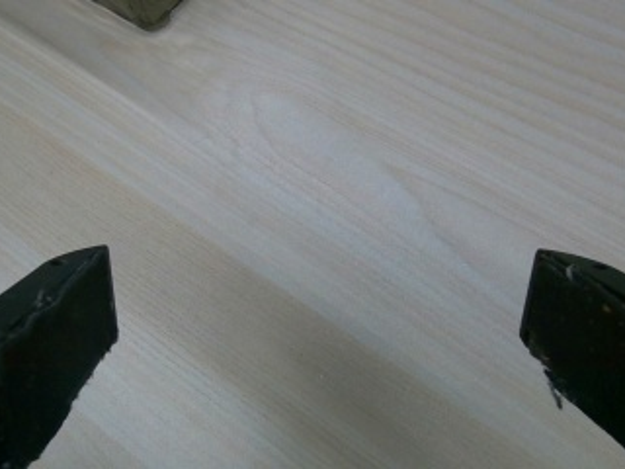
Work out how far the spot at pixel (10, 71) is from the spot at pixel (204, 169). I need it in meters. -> Straight line: 0.118 m.
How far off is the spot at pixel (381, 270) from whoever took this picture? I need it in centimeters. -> About 17.4 cm from the camera.
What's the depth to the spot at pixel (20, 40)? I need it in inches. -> I'd estimate 8.1 in.
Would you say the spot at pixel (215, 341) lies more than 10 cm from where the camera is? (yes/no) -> Yes.
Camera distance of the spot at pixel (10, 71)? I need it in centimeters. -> Roughly 20.1 cm.
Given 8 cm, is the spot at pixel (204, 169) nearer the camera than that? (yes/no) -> No.
